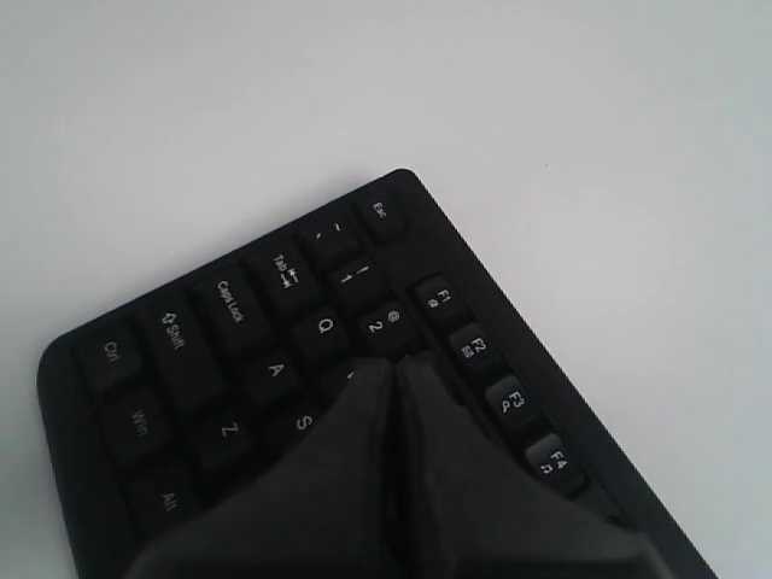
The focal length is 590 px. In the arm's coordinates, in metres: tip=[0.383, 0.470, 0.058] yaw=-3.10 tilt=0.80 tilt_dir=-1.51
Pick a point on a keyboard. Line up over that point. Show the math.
Keyboard: pixel (175, 397)
Spot straight below the gripper: (389, 472)
Offset right in the picture ≈ -0.062 m
Offset up in the picture ≈ 0.019 m
Picture right, in the arm's axes = (cos(yaw), sin(yaw)) = (cos(-3.10), sin(-3.10)) = (-0.999, -0.042)
Picture up, in the arm's axes = (-sin(yaw), cos(yaw)) = (0.042, -0.999)
Move = offset right × picture right + offset up × picture up = -0.062 × (-0.999, -0.042) + 0.019 × (0.042, -0.999) = (0.063, -0.016) m
Goal = tip + move = (0.383, 0.470) + (0.063, -0.016) = (0.446, 0.454) m
Distance to move = √(0.063² + (-0.016)²) = 0.065 m
Lined up before moving (within 0.02 m)? 0.065 ≥ 0.02, so no
